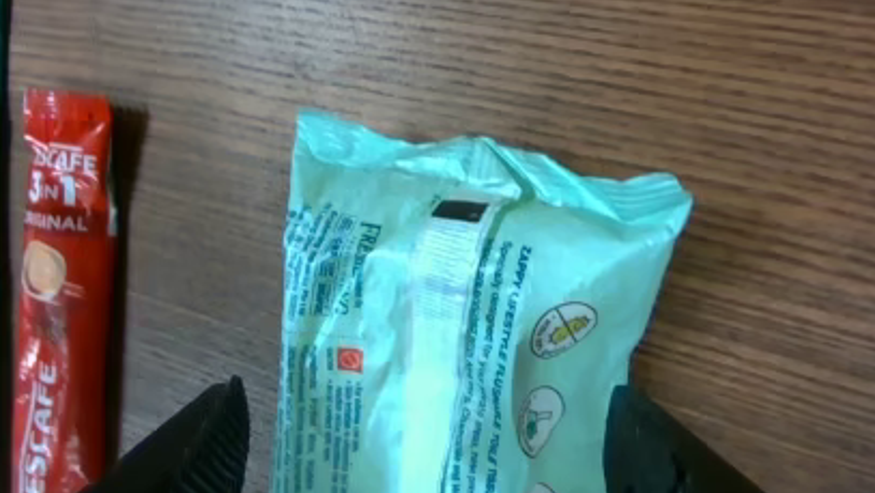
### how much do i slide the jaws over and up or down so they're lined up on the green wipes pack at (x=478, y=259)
0.9 centimeters right, 0.6 centimeters up.

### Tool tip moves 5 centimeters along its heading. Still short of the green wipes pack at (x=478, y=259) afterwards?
No.

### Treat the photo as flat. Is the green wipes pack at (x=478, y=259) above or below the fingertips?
Above.

